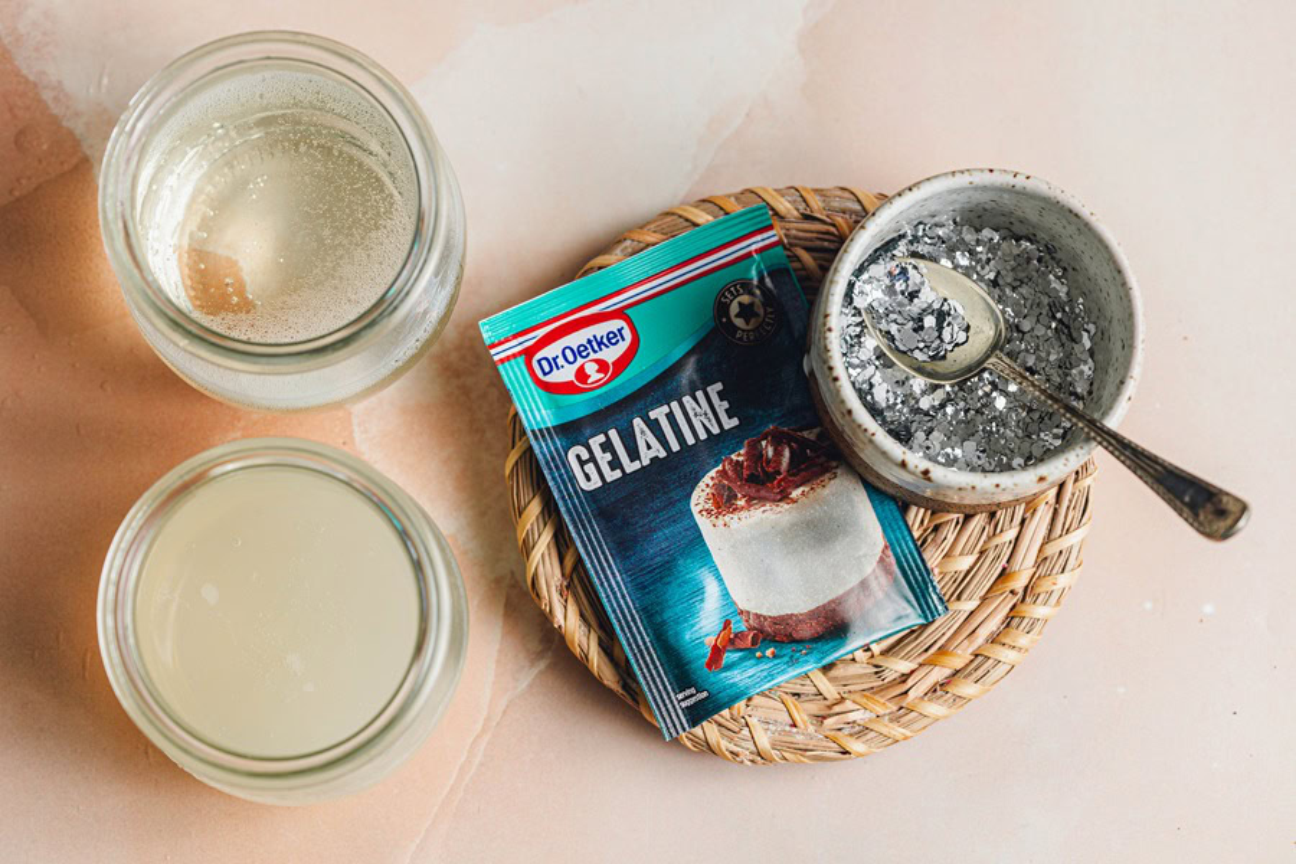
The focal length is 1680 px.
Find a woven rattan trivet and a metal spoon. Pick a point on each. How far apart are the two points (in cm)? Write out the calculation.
Woven rattan trivet: at (880, 674), depth: about 39.2 cm
Metal spoon: at (991, 356), depth: about 37.0 cm
Gap across the image: about 7.6 cm
Depth gap = 39.2 - 37.0 = 2.2 cm
Distance = sqrt(gap across the image^2 + depth gap^2) = sqrt(7.6^2 + 2.2^2) = 7.9 cm
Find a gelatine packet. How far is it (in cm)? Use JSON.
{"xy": [706, 470], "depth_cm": 39.1}
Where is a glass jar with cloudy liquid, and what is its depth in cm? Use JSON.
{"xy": [281, 222], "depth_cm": 37.6}
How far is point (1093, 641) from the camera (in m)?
0.425
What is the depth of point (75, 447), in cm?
40.6
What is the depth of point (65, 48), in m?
0.411
